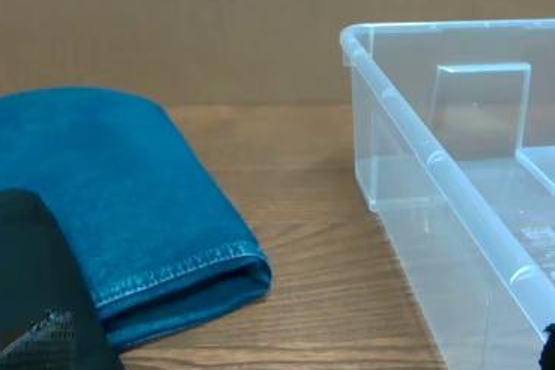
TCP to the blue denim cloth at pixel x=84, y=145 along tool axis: 300 millimetres
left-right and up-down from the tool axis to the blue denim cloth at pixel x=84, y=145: Left: 183 millimetres, down: 88 millimetres
